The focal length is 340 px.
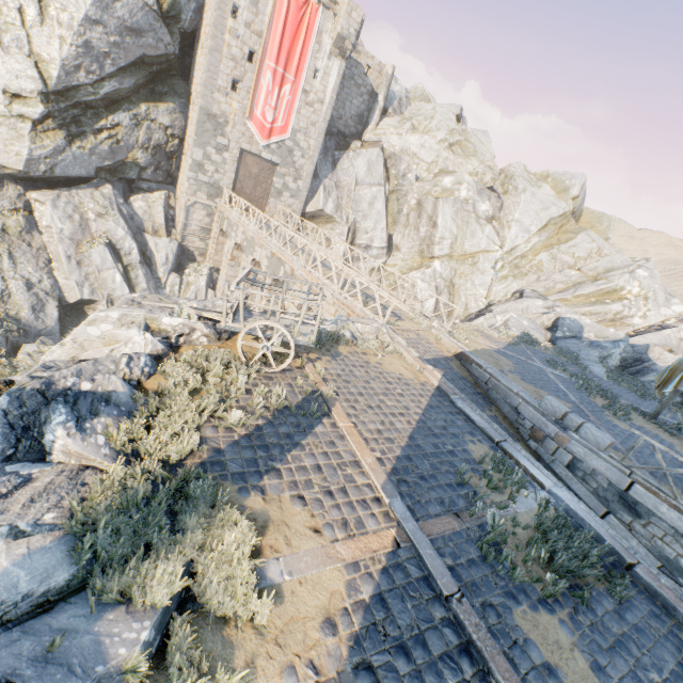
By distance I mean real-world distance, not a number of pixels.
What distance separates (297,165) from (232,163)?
16.7 ft

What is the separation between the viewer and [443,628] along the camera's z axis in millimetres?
3998

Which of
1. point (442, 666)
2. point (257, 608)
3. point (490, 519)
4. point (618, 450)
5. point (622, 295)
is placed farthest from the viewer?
point (622, 295)

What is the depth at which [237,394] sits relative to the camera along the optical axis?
635cm

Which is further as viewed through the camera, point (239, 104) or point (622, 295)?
point (622, 295)

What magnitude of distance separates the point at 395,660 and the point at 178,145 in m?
27.7

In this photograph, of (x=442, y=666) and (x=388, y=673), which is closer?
(x=388, y=673)

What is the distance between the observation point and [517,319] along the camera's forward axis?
2198 centimetres

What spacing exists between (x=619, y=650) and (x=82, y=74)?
27.4m

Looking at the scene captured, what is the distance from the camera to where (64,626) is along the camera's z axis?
106 inches

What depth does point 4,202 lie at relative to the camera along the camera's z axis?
17938 millimetres

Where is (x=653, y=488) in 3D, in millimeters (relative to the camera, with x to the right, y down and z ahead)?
(8084, 3800, 8844)

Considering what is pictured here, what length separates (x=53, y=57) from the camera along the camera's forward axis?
1627cm

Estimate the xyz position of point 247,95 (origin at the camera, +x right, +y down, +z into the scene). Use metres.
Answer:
(-6.11, -15.90, 22.08)

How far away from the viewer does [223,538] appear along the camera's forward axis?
3.90 m

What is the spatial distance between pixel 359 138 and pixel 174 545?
34454mm

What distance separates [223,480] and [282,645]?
2019 mm

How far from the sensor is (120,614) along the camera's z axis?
287 cm

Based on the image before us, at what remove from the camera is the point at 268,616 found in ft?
11.2

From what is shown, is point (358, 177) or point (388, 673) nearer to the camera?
point (388, 673)

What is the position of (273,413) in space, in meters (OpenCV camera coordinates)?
(-1.26, 1.34, 6.34)

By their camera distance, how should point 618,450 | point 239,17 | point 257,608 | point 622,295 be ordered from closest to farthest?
point 257,608, point 618,450, point 239,17, point 622,295

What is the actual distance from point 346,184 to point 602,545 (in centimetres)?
3002
